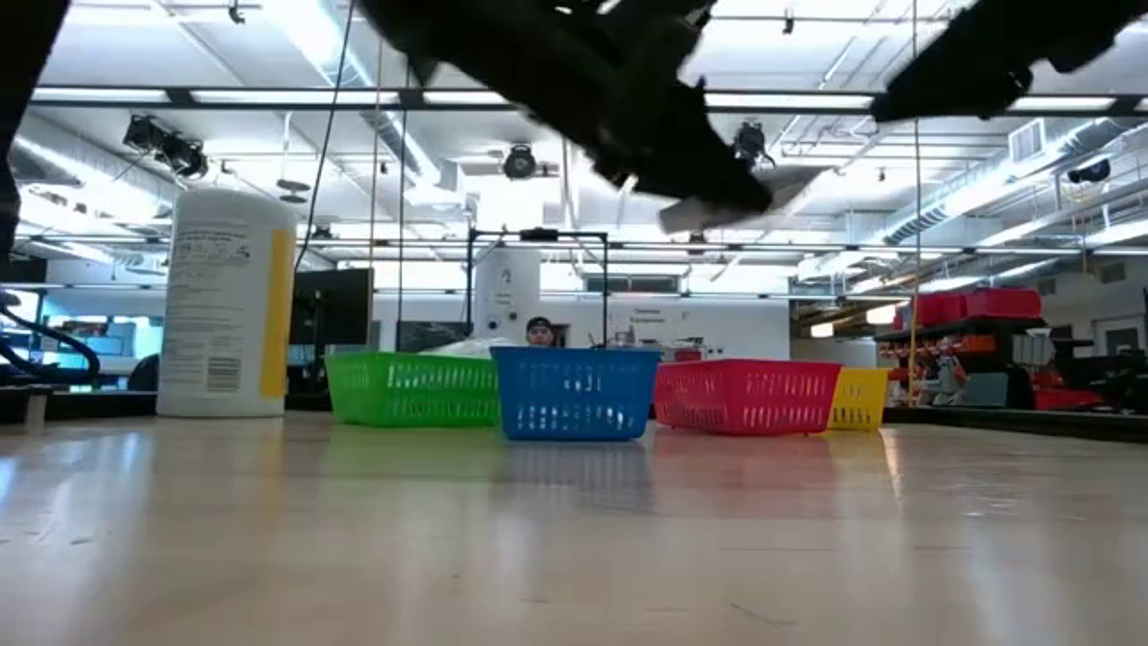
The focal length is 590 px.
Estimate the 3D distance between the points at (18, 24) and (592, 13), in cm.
37.6
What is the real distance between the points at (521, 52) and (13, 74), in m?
0.350
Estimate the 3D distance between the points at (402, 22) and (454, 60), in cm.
3.3
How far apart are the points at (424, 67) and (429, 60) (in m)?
0.005
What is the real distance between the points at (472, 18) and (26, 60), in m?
0.321
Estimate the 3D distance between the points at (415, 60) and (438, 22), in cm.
2.3
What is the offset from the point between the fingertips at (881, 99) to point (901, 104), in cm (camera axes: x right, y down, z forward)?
1.8, -0.2, 1.3
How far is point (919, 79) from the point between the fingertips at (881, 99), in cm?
2.6
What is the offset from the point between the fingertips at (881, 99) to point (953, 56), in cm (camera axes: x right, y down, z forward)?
1.7, -0.8, -3.3
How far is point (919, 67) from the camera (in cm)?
28.8
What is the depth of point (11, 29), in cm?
37.4
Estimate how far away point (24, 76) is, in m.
0.388
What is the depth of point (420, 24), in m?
0.312
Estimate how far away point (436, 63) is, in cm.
33.9
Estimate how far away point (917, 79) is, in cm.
28.9
